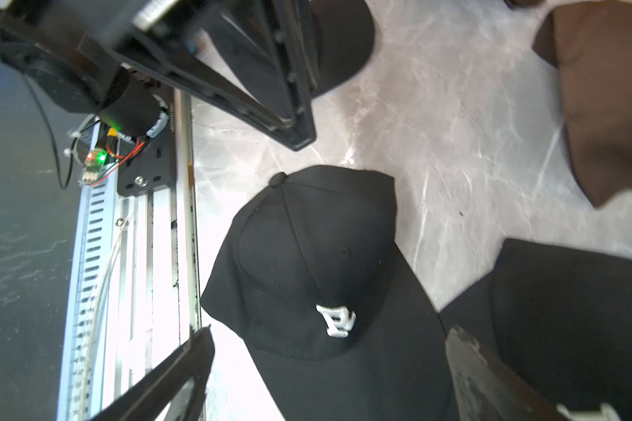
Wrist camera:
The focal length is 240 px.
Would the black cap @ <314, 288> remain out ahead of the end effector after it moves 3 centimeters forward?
yes
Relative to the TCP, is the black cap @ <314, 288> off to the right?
no
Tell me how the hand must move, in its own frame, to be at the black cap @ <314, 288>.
1.2 centimeters to the left, 3.4 centimeters down and 6.1 centimeters forward
